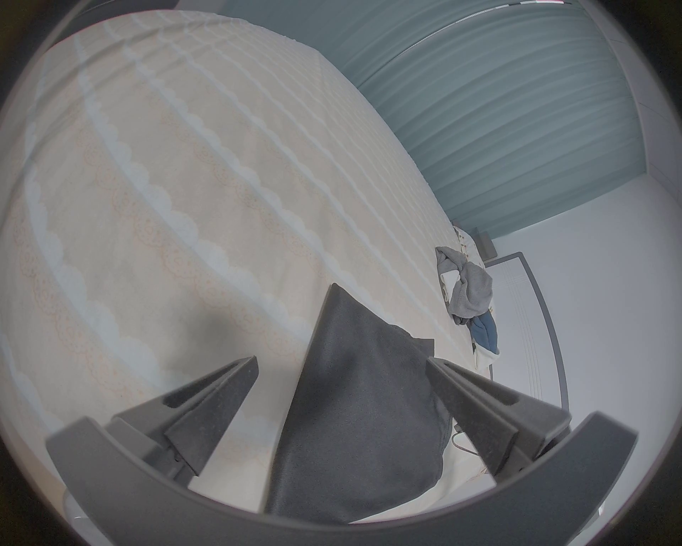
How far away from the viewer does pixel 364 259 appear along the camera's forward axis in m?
0.23

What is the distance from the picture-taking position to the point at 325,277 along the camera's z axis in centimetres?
17.7

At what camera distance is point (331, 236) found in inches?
7.88

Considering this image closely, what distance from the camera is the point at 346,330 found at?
15.9 cm

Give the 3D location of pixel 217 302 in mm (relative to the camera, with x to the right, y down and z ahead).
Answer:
(-78, 18, 104)

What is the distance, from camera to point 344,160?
28.6cm

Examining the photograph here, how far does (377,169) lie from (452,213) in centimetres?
144.4

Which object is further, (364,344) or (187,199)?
(364,344)

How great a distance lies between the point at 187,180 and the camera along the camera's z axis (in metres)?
0.10

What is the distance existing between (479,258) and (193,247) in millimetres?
1364

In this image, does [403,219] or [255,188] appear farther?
[403,219]

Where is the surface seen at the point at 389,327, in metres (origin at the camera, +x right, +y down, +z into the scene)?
(0.056, 0.061, 0.201)

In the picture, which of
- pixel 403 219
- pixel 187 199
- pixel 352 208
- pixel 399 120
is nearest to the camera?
pixel 187 199

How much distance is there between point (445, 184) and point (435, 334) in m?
1.42

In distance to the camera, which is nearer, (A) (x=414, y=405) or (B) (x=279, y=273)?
(B) (x=279, y=273)

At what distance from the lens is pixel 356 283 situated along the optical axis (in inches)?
8.15

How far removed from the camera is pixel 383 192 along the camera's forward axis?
0.36 metres

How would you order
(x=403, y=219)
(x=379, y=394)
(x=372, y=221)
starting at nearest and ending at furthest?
(x=379, y=394) < (x=372, y=221) < (x=403, y=219)

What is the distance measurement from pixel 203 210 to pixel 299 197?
0.326 feet

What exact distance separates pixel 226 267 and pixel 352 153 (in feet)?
1.07

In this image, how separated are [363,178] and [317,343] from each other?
296mm

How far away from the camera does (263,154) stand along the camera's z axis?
16.5cm

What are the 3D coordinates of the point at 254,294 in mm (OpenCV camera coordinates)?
(-60, 15, 123)
